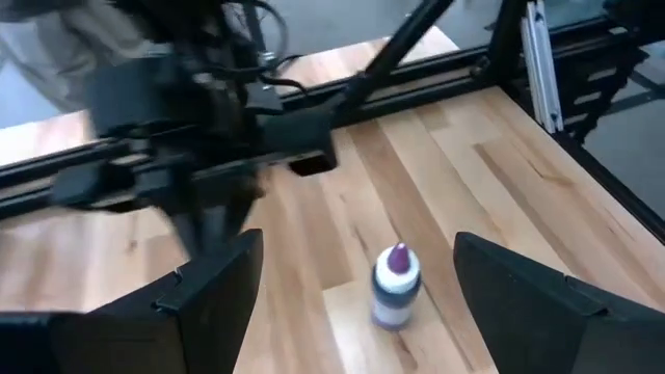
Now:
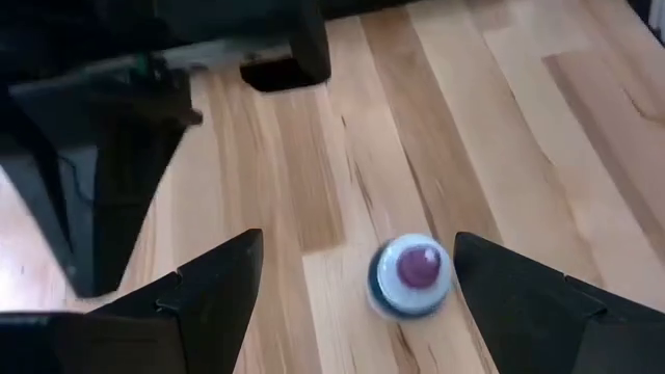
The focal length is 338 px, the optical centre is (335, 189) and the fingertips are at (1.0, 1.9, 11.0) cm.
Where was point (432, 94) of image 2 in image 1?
[402, 174]
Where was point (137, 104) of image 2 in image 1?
[241, 181]
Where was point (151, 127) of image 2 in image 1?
[246, 197]
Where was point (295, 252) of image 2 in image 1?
[317, 289]
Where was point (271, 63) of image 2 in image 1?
[308, 160]
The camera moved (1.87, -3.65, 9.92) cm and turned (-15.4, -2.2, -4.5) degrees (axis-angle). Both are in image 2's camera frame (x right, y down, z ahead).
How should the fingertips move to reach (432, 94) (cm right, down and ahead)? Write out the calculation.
In image 1: (402, 174)
Lens distortion: small
Corrected for the turn = (402, 174) rotated by (15.4, 2.2, 4.5) degrees = (424, 85)
Disparity in y = 85 - 94 = -9 px, too small to triangulate
Depth by eye ≈ 26.7 cm
Right of the camera ≈ 7.8 cm
Down from the camera ≈ -7.6 cm
From the fingertips = (right, down, depth) - fingertips = (7.8, -7.6, 26.7) - (1.0, 1.9, 11.0) = (6.8, -9.5, 15.7) cm
Would the fingertips close on that exact spot? no
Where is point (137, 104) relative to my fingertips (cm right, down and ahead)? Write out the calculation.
In image 1: (241, 181)
Lens distortion: small
Corrected for the turn = (241, 181) rotated by (15.4, 2.2, 4.5) degrees = (255, 81)
Disparity in x = 255 - 137 = 118 px
Pixels from centre = 255 - 335 = -80 px
Depth = (focal length · move right - pixels from centre · move ahead) / disparity = (338 · 1.87 - (-80) · 9.92) / 118 = (632.06 - (-793.6)) / 118 = 1425.66 / 118 = 12.1 cm
Right of the camera = (x - centre x) · depth / focal length = (137 - 335) · 12.1 / 338 = -7.1 cm
Down from the camera = (y - centre y) · depth / focal length = (104 - 189) · 12.1 / 338 = -3.0 cm
From the fingertips = (right, down, depth) - fingertips = (-7.1, -3.0, 12.1) - (1.0, 1.9, 11.0) = (-8.1, -4.9, 1.1) cm
Would the fingertips close on that exact spot? no
